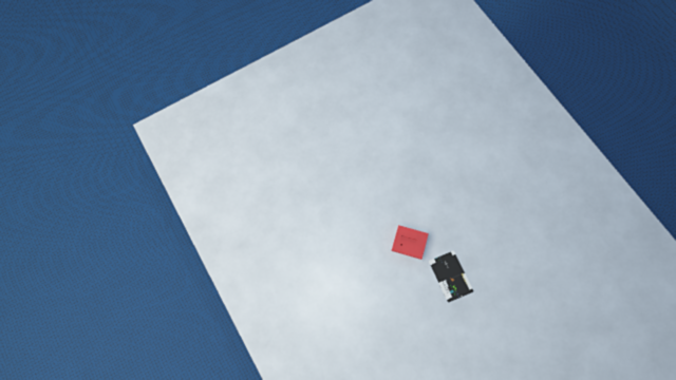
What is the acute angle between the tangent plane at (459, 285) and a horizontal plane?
0 degrees.
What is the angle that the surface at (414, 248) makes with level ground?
1 degree.
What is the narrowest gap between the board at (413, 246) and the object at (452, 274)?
14 mm.
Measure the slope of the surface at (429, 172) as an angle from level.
0 degrees.
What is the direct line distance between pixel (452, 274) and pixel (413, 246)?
90 mm.
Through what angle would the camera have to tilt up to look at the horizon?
71 degrees.
